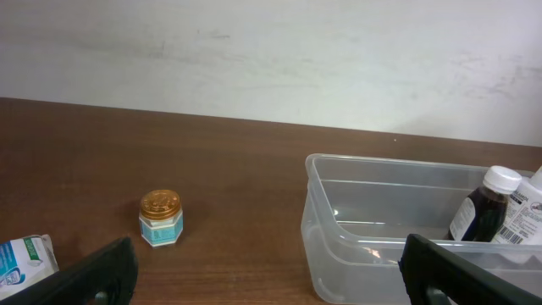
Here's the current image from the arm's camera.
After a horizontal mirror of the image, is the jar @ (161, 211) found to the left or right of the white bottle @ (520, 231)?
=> right
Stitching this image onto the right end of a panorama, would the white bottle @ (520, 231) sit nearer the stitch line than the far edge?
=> no
